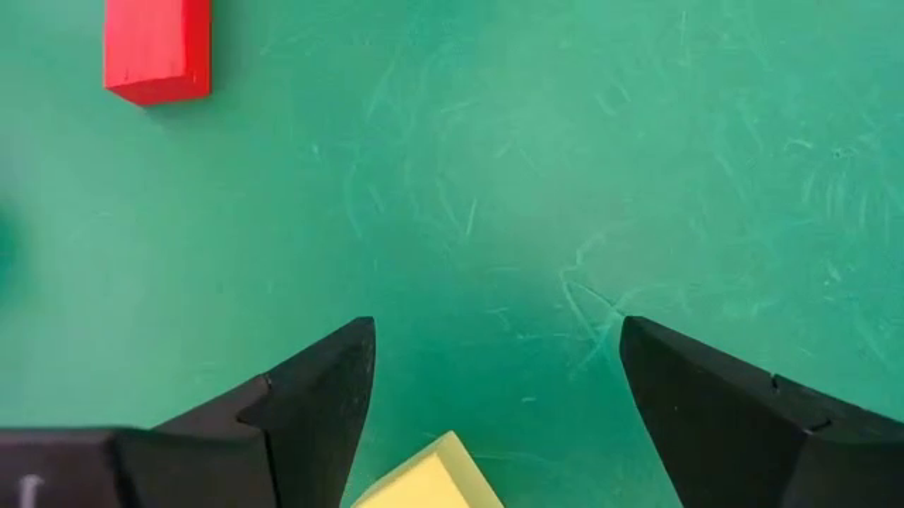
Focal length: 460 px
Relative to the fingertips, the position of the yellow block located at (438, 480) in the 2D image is lower.
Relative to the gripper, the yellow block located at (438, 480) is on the left.
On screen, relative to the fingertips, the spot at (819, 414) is lower.
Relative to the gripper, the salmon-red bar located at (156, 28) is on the left.
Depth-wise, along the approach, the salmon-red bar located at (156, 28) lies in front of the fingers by 0.07m.
